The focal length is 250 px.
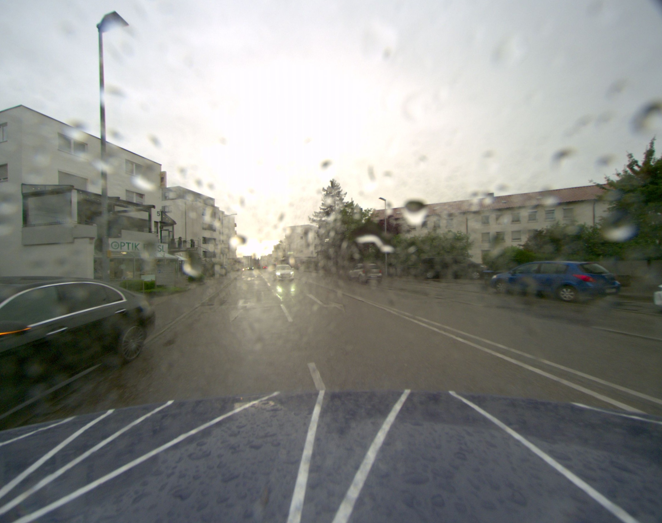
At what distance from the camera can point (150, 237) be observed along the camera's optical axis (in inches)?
819

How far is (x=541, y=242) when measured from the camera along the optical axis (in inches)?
857

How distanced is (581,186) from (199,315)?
52.1 metres

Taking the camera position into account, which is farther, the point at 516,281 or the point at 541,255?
the point at 541,255

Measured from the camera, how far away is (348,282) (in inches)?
809

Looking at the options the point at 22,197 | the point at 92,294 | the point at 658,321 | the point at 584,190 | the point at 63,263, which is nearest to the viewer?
the point at 92,294

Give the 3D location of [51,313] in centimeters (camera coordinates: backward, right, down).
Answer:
(-303, -348, 64)

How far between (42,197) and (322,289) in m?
20.3

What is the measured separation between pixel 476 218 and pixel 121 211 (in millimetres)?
45055

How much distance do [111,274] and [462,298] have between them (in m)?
23.9

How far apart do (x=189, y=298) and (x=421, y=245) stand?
20.9m

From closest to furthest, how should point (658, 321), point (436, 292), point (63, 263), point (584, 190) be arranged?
point (658, 321), point (436, 292), point (63, 263), point (584, 190)

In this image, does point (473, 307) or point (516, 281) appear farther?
point (516, 281)

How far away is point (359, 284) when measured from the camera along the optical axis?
18671 millimetres

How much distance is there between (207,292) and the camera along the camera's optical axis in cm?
1555

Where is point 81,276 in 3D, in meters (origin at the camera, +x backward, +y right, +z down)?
(-15.58, -15.95, 0.97)

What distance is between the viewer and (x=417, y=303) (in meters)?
9.91

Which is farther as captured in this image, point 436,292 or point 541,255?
point 541,255

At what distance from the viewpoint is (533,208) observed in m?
36.9

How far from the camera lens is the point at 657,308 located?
751 cm

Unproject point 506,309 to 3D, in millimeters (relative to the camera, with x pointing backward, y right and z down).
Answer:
(-8946, 6076, 1666)

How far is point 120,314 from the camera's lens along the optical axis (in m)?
4.05

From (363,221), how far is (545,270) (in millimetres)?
26673
